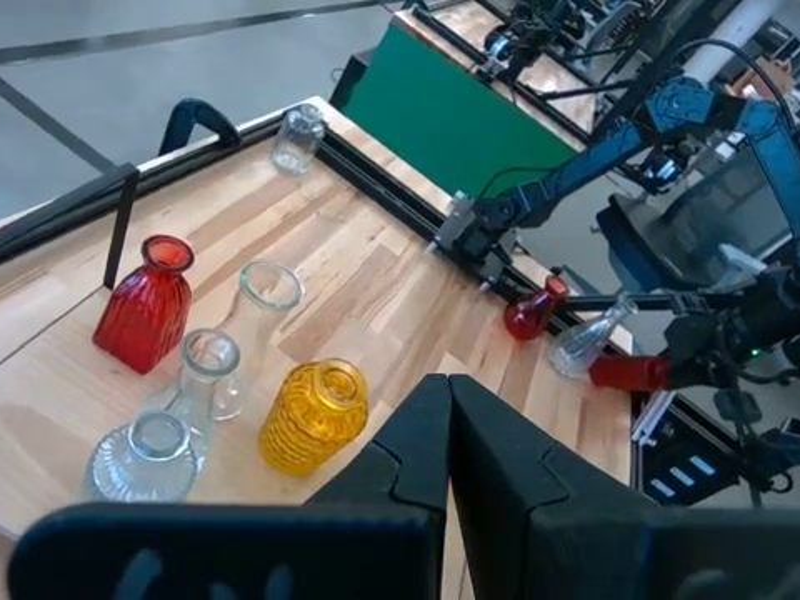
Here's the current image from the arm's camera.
To nest the amber-yellow vase located at (317, 419) onto the red vase located at (145, 314), which horizontal direction must the amber-yellow vase located at (317, 419) move as the camera sees it: left or right?
left
If a hook dragged the red vase located at (145, 314) horizontally until it lined up with the picture's centre, would it move right or left?
right
